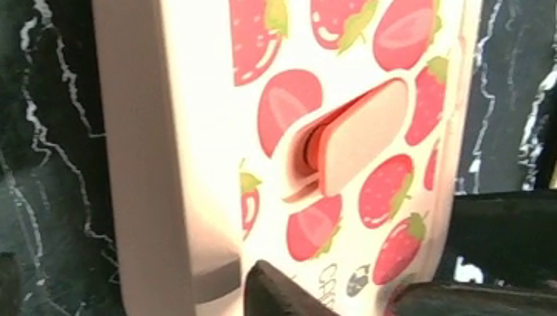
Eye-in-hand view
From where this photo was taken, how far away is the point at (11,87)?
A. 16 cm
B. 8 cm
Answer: A
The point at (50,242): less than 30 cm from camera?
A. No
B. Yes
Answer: B
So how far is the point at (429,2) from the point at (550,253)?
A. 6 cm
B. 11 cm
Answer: B
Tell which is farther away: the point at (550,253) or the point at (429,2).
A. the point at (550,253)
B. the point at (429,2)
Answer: A
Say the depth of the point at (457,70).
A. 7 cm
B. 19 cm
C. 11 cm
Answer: B
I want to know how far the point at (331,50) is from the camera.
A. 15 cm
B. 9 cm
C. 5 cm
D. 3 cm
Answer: A
